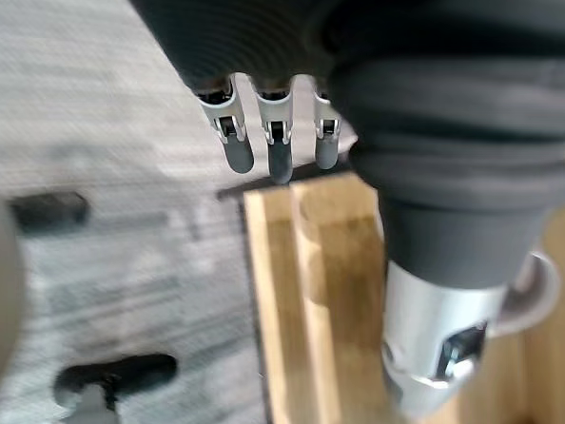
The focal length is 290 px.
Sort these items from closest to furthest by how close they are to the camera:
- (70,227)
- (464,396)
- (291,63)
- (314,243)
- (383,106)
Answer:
(383,106), (291,63), (464,396), (314,243), (70,227)

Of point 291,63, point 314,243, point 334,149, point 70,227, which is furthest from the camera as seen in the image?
point 70,227

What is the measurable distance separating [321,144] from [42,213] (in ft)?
1.640

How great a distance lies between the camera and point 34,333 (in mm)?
460

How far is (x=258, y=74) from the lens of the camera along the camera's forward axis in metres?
0.081

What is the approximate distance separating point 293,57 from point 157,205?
533mm

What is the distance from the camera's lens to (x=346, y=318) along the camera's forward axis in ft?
1.192

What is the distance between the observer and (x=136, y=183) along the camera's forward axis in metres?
0.532

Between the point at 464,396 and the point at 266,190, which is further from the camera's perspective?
the point at 266,190

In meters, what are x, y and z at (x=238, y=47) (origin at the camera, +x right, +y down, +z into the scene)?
(-0.010, -0.040, 0.069)

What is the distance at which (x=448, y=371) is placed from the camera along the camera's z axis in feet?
0.224

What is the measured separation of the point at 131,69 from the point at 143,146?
13.7 cm

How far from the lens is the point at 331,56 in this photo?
5.8 cm

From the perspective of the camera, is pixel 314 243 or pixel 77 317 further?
pixel 77 317

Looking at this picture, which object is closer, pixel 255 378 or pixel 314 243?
pixel 314 243

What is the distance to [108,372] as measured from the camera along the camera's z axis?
1.599 feet

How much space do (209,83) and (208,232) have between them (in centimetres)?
51.3

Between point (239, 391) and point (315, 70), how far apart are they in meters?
0.682

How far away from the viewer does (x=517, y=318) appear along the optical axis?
0.239 metres

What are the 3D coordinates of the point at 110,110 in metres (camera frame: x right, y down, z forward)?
(-0.298, -0.177, 0.515)

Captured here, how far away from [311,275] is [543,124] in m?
0.332

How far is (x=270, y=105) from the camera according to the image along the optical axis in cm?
12.7

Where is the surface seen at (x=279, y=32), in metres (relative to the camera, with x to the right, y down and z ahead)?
(-0.001, -0.038, 0.060)
